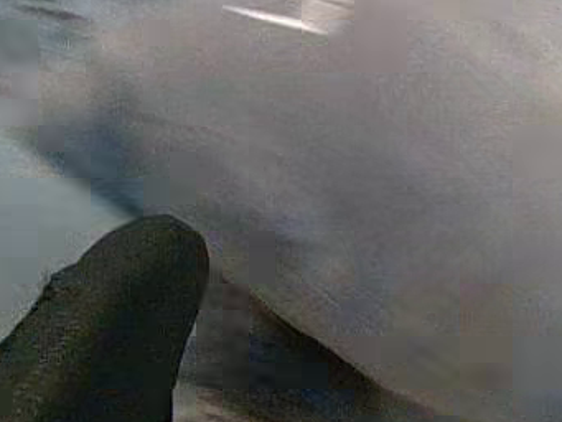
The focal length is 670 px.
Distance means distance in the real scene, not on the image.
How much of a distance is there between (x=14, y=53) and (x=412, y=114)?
0.099 m

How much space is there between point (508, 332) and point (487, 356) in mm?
11

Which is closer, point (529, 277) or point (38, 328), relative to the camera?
point (38, 328)

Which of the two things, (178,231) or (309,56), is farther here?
(309,56)

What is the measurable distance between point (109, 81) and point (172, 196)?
32mm

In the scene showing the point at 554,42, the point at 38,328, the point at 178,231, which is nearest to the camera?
the point at 38,328

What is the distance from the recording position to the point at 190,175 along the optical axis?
17.2 cm

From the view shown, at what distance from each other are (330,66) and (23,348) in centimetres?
11.6

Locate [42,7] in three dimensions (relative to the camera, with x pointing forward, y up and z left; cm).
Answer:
(18.0, 5.2, 6.1)

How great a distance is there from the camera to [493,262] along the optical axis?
16.7 centimetres

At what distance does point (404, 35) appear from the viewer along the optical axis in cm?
17.4

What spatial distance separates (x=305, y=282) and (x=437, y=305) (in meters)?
0.036

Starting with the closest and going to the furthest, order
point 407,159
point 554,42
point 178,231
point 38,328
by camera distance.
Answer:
1. point 38,328
2. point 178,231
3. point 407,159
4. point 554,42

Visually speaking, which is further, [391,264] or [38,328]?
[391,264]

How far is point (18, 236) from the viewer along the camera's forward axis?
0.536 feet

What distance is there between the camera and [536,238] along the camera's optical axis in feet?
0.546

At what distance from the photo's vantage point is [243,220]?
173mm

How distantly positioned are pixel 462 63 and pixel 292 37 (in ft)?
0.148

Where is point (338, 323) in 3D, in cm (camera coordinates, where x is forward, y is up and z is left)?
(19.2, -3.2, -1.7)

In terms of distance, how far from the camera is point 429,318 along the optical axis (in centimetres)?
17.6

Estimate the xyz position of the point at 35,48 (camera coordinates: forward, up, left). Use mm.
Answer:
(176, 41, 61)

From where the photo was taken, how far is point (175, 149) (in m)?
0.170

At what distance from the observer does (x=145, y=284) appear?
0.082m
